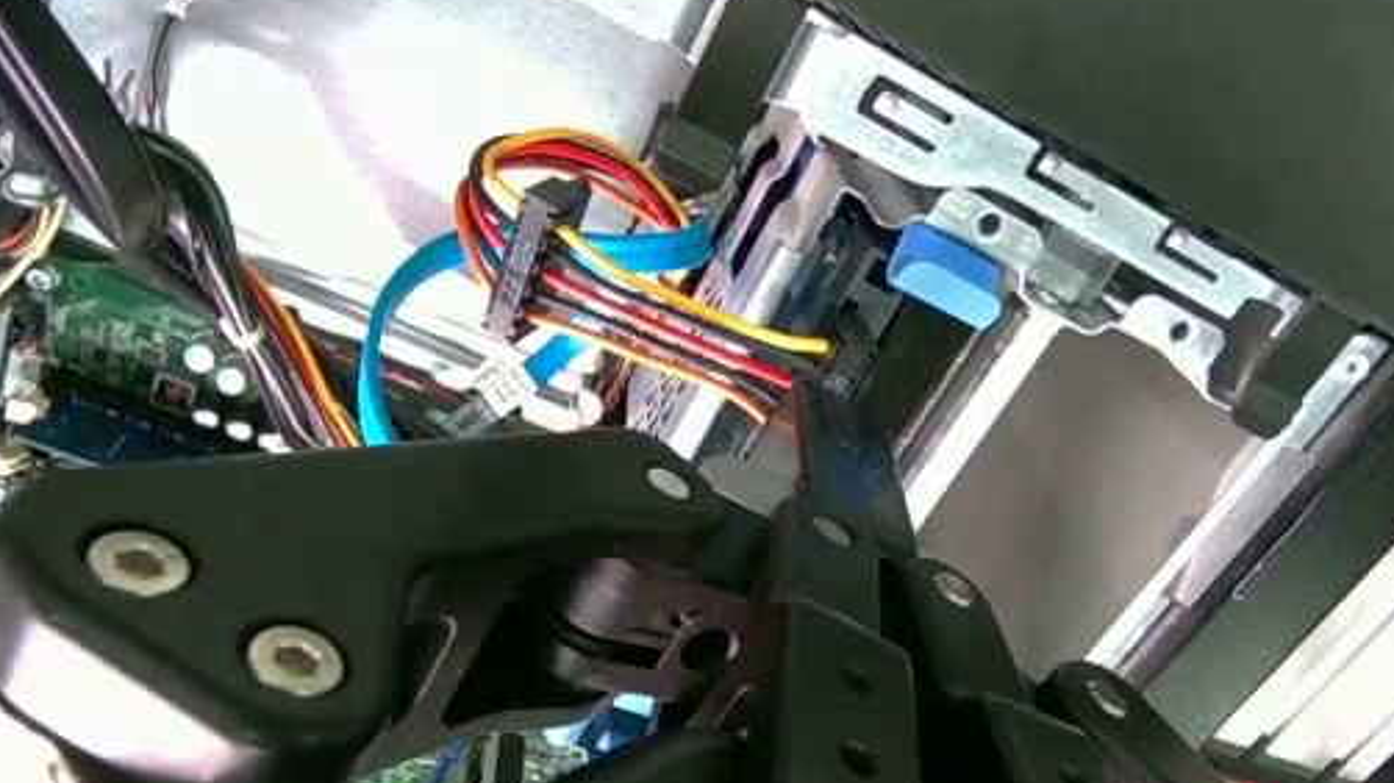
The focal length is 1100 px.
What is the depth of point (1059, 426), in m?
0.267
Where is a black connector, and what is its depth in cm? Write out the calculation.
Position in the image: (553, 204)
Endpoints: (489, 332), (566, 178)
Size in pixels = sqrt((566 - 489)**2 + (332 - 178)**2) = 172 px
Actual size ~ 2.6 cm
Depth = focal length * actual size / size in pixels = 1100 * 2.6 / 172 = 16.6 cm
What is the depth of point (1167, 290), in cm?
16.3
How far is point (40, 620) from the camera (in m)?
0.065
